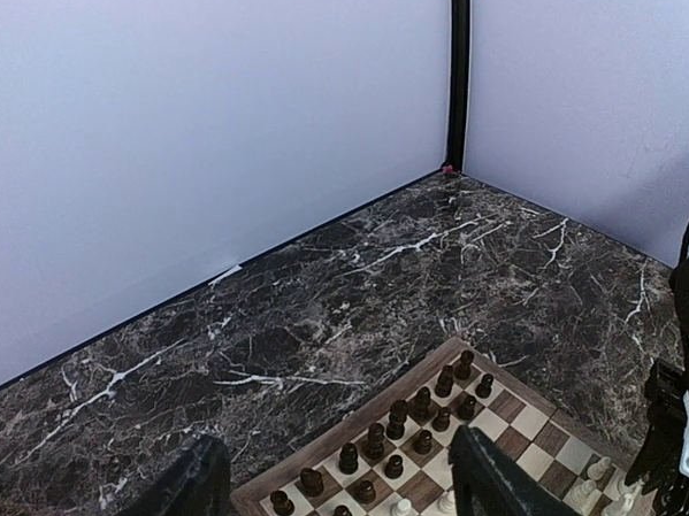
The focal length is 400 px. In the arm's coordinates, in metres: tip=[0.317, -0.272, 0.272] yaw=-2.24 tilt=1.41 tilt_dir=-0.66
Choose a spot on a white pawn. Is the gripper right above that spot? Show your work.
White pawn: at (596, 471)
Where the gripper would land: below the picture
Gap right in the picture ≈ 0.219 m
Gap up in the picture ≈ 0.057 m
Picture right, in the arm's axes = (cos(yaw), sin(yaw)) = (cos(-2.24), sin(-2.24)) = (-0.620, -0.784)
Picture up, in the arm's axes = (-sin(yaw), cos(yaw)) = (0.784, -0.620)
Move = gap right × picture right + gap up × picture up = 0.219 × (-0.620, -0.784) + 0.057 × (0.784, -0.620) = (-0.091, -0.207) m
New position = tip + move = (0.317, -0.272) + (-0.091, -0.207) = (0.226, -0.479) m
Distance to move = √((-0.091)² + (-0.207)²) = 0.226 m
Lined up (within 0.02 m)? 0.226 ≥ 0.02, so no
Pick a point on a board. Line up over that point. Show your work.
Board: at (540, 437)
Where the gripper would land: below the picture
Gap right in the picture ≈ 0.178 m
Gap up in the picture ≈ 0.109 m
Picture right, in the arm's axes = (cos(yaw), sin(yaw)) = (cos(-2.24), sin(-2.24)) = (-0.620, -0.784)
Picture up, in the arm's axes = (-sin(yaw), cos(yaw)) = (0.784, -0.620)
Move = gap right × picture right + gap up × picture up = 0.178 × (-0.620, -0.784) + 0.109 × (0.784, -0.620) = (-0.025, -0.207) m
New position = tip + move = (0.317, -0.272) + (-0.025, -0.207) = (0.292, -0.479) m
Distance to move = √((-0.025)² + (-0.207)²) = 0.209 m
Lined up already (within 0.02 m)? 0.209 ≥ 0.02, so no
